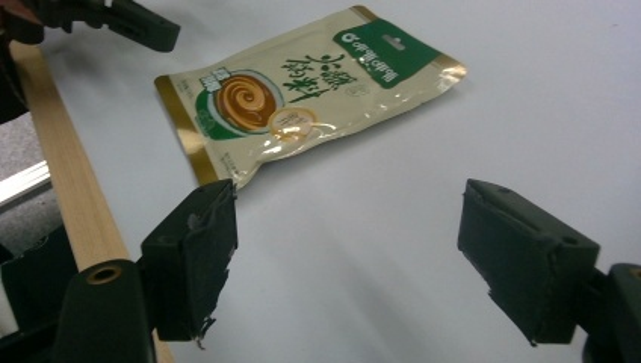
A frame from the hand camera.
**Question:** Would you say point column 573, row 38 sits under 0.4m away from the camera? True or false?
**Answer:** true

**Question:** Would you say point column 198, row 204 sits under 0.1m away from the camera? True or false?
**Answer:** true

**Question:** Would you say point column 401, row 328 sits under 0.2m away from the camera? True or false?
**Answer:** true

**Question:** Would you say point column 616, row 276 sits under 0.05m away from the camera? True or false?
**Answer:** false

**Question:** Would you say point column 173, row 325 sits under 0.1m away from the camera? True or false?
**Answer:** true

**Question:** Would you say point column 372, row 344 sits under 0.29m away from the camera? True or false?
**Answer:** true

